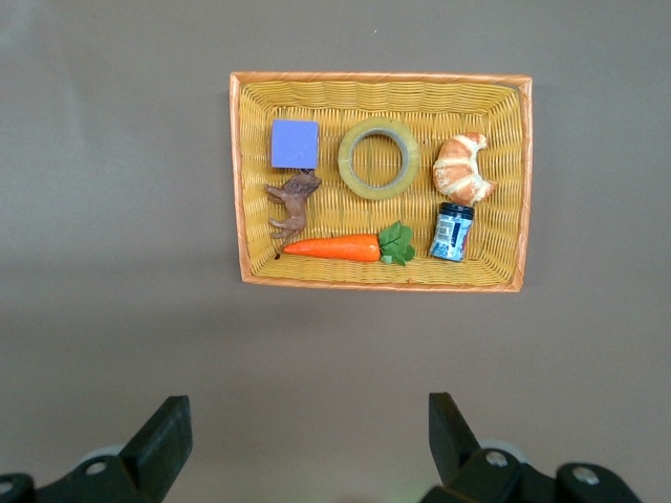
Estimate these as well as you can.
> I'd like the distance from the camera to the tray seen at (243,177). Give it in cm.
54.8
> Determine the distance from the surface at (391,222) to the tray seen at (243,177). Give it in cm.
22.0
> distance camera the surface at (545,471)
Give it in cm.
63.7
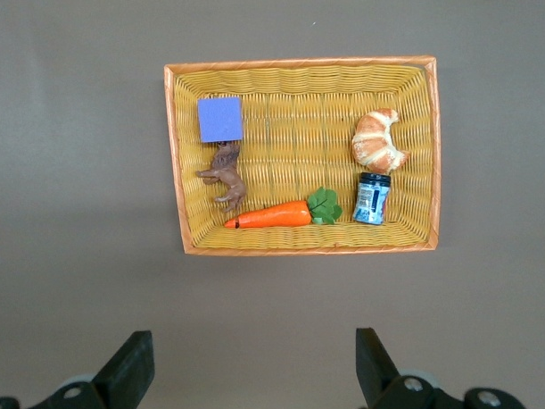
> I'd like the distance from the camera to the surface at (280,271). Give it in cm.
58.0
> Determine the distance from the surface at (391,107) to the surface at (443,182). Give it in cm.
15.0
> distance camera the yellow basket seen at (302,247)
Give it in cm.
51.6
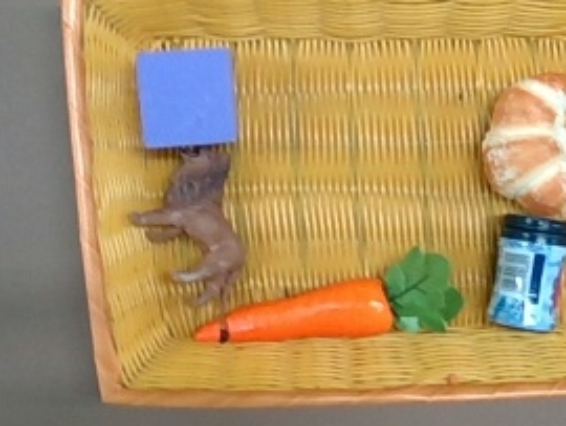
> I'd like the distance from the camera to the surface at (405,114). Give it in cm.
57.7
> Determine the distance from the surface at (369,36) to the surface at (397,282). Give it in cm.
17.5
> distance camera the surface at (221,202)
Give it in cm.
57.6
